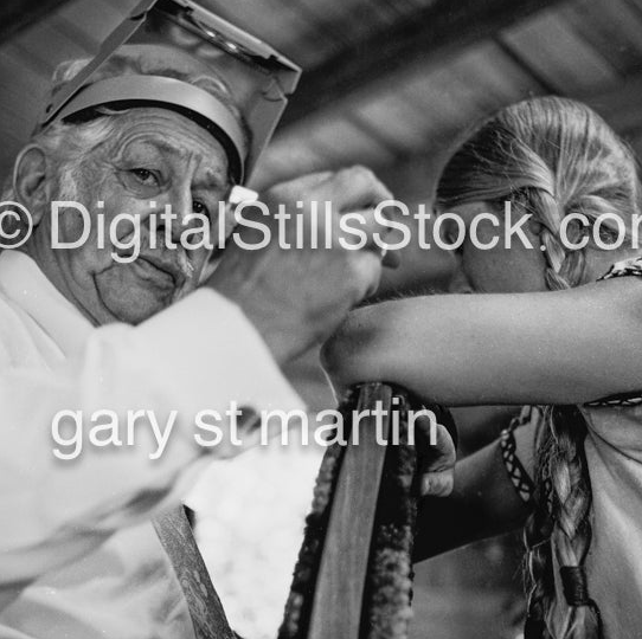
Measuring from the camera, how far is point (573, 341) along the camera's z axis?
0.82 metres

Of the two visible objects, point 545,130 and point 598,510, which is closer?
point 598,510

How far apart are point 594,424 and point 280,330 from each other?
0.34 metres

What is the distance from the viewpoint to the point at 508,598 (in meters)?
1.18

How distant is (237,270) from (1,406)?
0.18m

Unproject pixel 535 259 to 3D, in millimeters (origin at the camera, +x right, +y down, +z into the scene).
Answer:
(217, -60, 1022)

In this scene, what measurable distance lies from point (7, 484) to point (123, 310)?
353 mm

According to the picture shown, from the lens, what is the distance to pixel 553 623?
0.91 meters

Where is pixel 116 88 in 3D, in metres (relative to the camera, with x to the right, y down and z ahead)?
(-0.21, -0.24, 1.05)

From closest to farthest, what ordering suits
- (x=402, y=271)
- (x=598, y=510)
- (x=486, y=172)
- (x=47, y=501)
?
(x=47, y=501) < (x=598, y=510) < (x=486, y=172) < (x=402, y=271)

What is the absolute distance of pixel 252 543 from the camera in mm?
1036

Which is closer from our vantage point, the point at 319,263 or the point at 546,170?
the point at 319,263

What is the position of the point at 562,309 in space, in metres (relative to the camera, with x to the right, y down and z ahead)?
(0.20, -0.01, 0.82)

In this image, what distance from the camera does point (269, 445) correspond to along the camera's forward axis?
103 centimetres

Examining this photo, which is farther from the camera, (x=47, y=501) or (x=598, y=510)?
(x=598, y=510)

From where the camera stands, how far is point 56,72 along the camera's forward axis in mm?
1137

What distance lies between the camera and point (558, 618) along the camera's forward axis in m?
0.89

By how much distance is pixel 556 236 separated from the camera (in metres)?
1.01

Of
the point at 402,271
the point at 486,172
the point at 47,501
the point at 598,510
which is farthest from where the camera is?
the point at 402,271

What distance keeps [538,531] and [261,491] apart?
0.29 meters

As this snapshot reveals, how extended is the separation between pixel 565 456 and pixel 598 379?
5.5 inches

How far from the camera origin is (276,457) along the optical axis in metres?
1.06

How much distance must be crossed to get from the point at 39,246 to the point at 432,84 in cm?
71
